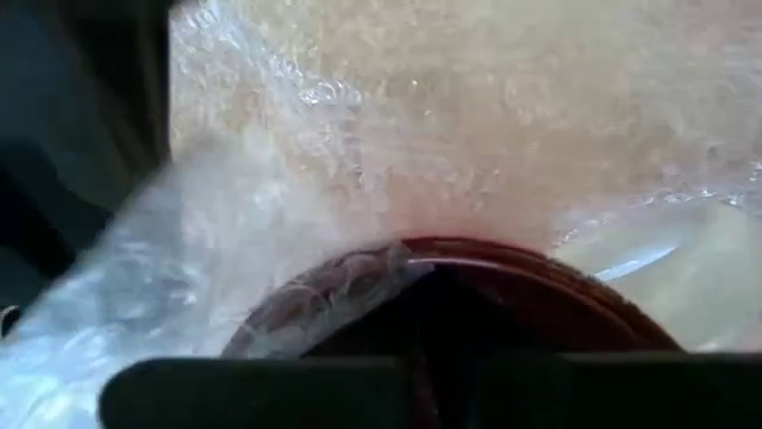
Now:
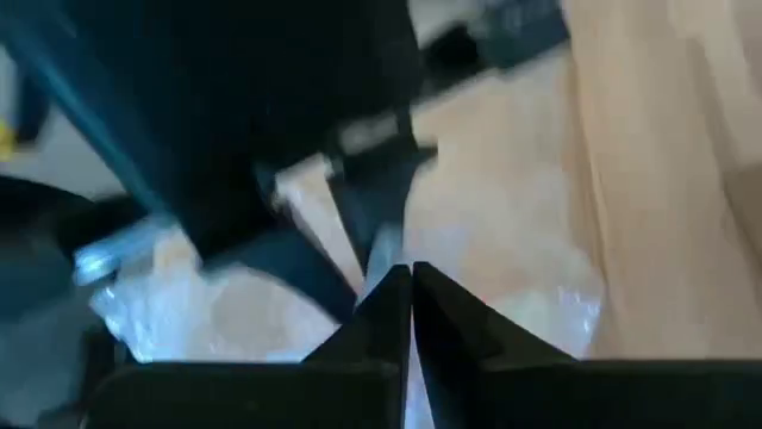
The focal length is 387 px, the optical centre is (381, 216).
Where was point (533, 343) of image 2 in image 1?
on the gripper
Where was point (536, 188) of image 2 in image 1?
out of view
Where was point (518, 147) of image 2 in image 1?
out of view
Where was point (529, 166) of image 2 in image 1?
out of view
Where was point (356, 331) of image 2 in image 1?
on the gripper
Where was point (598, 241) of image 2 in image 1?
out of view
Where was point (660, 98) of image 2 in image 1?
out of view
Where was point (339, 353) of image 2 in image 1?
on the gripper
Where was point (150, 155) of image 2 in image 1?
moved
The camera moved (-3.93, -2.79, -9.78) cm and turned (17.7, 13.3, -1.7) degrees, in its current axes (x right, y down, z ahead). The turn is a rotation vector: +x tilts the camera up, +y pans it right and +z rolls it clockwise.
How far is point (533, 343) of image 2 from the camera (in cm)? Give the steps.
Same point in image 1: it moves with the camera, so can't triangulate
Depth ≈ 6.2 cm
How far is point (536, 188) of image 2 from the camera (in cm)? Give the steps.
Same point in image 1: out of view, so can't triangulate
Depth ≈ 27.2 cm
